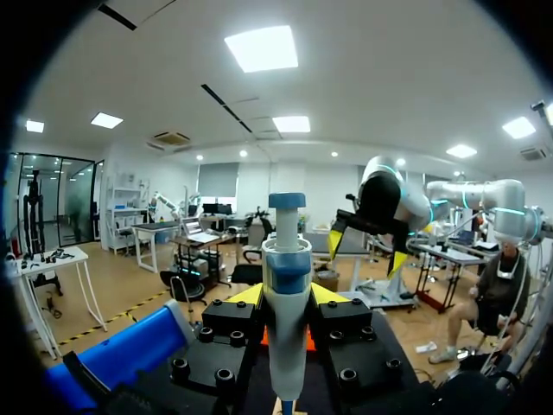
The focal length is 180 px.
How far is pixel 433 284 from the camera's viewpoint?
2.29m

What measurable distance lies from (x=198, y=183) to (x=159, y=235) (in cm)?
241.8

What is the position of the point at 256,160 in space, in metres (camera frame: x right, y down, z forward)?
(-0.870, -1.656, 5.248)

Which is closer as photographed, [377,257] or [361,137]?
[361,137]

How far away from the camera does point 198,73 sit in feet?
4.62

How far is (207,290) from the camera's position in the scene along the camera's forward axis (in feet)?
7.22

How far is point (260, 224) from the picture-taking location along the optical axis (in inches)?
146.69

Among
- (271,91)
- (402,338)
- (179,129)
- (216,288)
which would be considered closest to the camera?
(402,338)

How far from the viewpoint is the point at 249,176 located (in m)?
5.54

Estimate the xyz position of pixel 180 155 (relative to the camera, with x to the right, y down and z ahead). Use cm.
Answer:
(-290.2, -167.7, 426.4)

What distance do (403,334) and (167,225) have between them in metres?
3.80

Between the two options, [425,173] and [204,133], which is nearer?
[204,133]

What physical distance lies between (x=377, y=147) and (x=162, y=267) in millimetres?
4884

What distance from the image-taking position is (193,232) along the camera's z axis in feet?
6.73

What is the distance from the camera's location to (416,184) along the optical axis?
4.83 m

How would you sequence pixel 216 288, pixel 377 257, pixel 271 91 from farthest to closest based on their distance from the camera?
pixel 377 257, pixel 216 288, pixel 271 91

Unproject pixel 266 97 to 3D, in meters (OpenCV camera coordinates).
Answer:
(-0.255, -1.604, 2.097)

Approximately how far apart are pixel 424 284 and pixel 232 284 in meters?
2.89

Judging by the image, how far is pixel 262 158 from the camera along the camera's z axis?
16.632 feet

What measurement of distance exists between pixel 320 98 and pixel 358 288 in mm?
2627

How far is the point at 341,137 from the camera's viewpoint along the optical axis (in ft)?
10.99

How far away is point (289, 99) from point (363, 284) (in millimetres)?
2770

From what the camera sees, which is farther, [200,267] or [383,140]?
[383,140]
